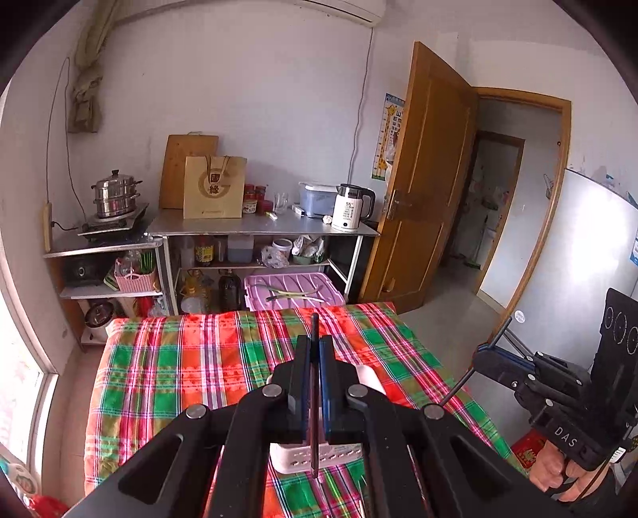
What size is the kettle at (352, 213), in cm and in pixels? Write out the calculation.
Real size ≈ 24.4 cm
Opposite edges: (350, 231), (357, 185)
Apparent size = √((357 − 350)² + (231 − 185)²) = 47 px
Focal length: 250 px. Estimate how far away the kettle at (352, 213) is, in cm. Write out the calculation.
Depth = focal length × real size / apparent size = 250 × 24.4 / 47 = 129.8 cm
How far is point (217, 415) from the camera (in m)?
0.07
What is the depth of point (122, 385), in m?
0.32
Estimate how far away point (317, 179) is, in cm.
151.9
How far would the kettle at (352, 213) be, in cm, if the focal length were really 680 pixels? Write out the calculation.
Depth = focal length × real size / apparent size = 680 × 24.4 / 47 = 353.0 cm
